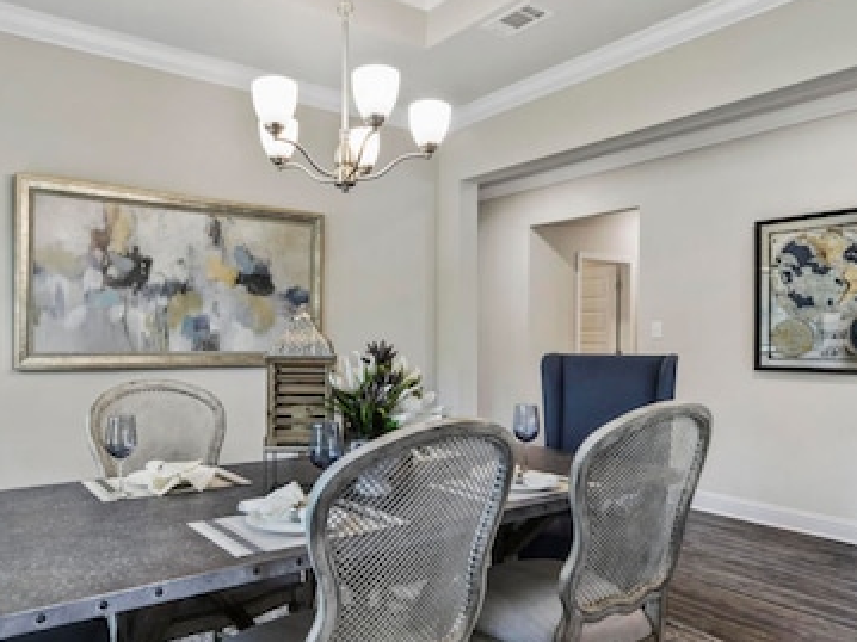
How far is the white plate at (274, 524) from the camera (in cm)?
153.7
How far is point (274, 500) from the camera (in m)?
1.641
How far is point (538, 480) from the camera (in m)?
1.998
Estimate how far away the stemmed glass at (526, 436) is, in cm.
221.7
